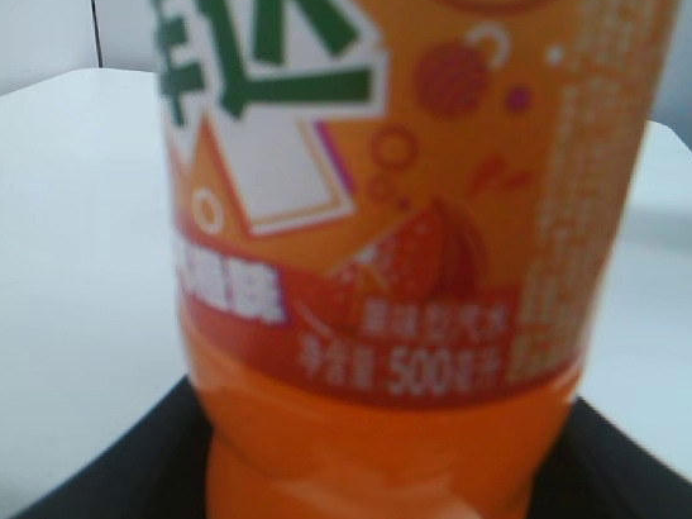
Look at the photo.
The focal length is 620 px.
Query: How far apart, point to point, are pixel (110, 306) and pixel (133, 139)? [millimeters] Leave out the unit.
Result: 195
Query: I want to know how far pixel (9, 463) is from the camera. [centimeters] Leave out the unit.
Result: 18.2
